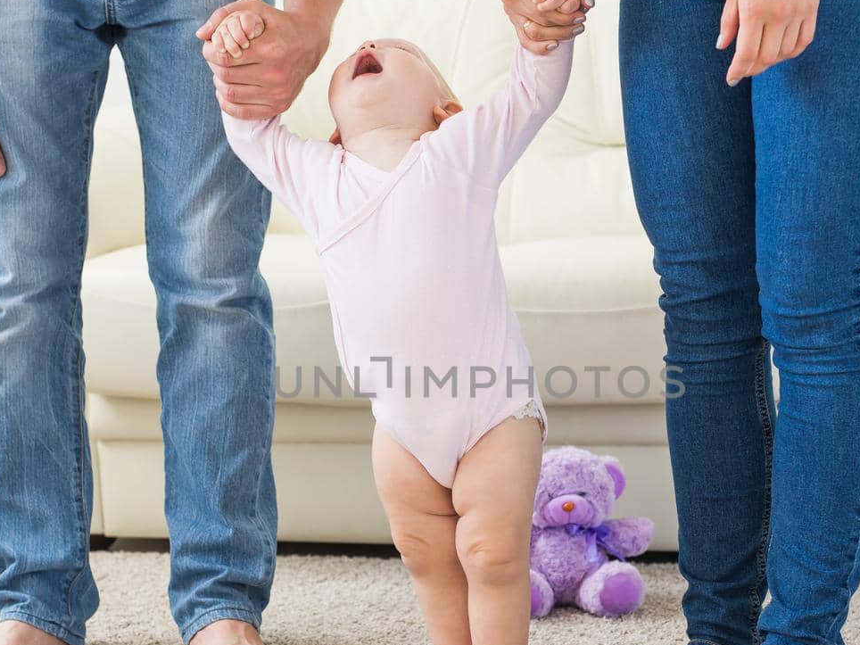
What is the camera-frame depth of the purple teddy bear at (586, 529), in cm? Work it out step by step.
Edges: (591, 452), (591, 614)
Actual size parallel to the image plane ≈ 20.7 cm
Size in the image = 614 − 452 = 162 px
Focal length ≈ 1250 px
Depth = focal length × actual size ÷ size in the image = 1250 × 20.7 ÷ 162 = 159.7 cm
